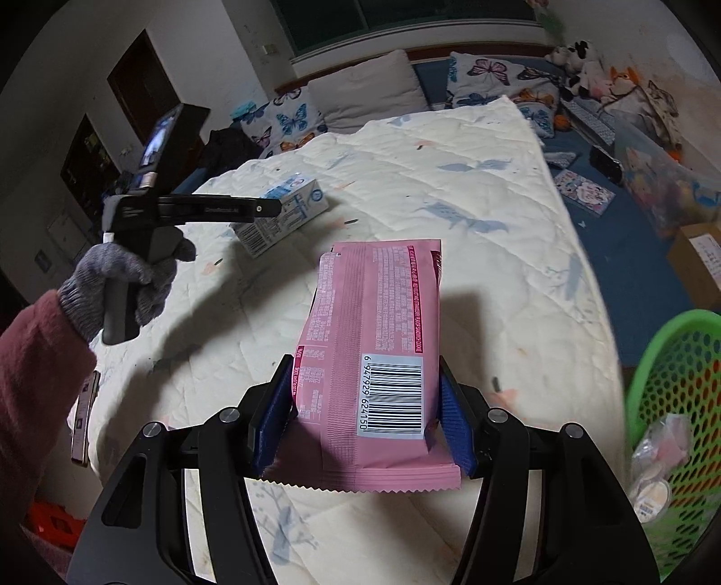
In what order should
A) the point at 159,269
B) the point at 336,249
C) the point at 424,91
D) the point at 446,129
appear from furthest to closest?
1. the point at 424,91
2. the point at 446,129
3. the point at 159,269
4. the point at 336,249

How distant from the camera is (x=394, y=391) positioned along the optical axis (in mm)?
94

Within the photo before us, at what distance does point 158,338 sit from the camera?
27.2cm

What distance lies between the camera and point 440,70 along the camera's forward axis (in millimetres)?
1078

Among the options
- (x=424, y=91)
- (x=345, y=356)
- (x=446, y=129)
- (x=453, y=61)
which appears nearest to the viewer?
(x=345, y=356)

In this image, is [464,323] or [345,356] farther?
[464,323]

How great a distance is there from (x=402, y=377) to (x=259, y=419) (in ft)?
0.17

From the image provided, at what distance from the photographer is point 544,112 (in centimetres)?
89.2

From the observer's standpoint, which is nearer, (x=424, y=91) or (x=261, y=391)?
(x=261, y=391)

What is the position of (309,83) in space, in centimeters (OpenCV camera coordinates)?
(-31.0, -119.7, 126.3)

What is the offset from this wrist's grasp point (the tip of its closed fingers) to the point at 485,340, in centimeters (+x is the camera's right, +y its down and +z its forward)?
(7.5, -0.5, 3.1)

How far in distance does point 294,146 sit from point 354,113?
0.40 m

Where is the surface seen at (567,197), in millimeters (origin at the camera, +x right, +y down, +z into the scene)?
(596, -270, 616)

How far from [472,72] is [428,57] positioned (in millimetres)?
438

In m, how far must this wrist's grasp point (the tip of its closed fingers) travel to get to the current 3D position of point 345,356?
0.03

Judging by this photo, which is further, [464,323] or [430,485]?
[464,323]

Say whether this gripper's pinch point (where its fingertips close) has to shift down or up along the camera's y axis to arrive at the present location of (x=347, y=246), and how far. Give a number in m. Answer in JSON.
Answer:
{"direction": "up", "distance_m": 0.059}

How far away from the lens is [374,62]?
1.09 m

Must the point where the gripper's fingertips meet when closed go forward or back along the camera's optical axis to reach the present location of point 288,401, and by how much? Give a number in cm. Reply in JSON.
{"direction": "back", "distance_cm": 3.5}

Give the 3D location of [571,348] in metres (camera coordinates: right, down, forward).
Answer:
(0.129, 0.036, 0.134)

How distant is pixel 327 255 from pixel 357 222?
153 millimetres

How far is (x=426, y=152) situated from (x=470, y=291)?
0.25m

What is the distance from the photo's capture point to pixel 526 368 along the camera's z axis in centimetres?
13.9

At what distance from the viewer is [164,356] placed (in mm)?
245

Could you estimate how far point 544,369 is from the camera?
134 mm

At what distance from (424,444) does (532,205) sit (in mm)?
236

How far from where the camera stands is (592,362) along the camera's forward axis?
0.402ft
